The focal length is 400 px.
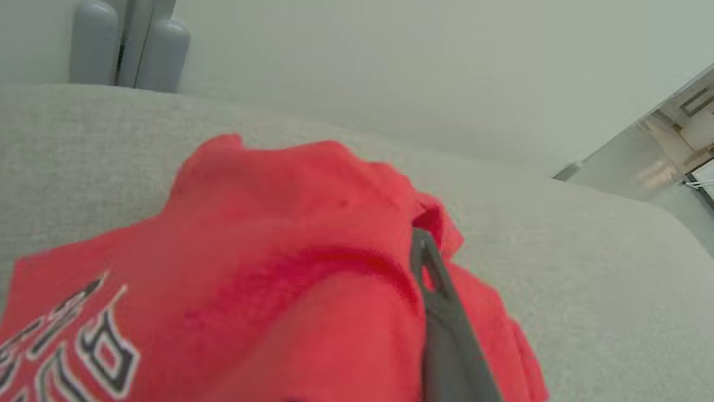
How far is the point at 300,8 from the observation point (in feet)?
1.60

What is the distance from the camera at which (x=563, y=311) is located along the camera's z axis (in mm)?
302

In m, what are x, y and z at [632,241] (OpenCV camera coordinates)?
(0.369, 0.054, 0.498)

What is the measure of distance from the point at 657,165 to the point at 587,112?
3.00 metres

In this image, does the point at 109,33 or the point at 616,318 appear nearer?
the point at 616,318

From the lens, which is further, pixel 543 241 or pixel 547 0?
pixel 547 0

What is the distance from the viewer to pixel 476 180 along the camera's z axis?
1.241 ft

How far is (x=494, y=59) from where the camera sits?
634 millimetres

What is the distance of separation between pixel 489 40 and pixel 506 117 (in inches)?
8.35

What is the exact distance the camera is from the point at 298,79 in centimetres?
57.5

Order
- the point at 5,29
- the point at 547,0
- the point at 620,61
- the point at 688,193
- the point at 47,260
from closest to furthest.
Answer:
the point at 47,260 → the point at 5,29 → the point at 547,0 → the point at 620,61 → the point at 688,193

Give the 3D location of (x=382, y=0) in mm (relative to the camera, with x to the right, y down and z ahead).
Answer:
(34, -256, 504)

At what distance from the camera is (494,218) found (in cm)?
34.2

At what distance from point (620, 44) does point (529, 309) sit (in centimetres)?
63.7

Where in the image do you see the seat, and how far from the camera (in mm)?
(641, 305), 387 mm

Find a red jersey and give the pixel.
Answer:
(234, 280)

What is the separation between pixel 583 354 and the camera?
0.28 meters

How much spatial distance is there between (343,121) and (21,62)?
0.41 m

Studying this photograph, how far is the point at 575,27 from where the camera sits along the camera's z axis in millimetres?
615
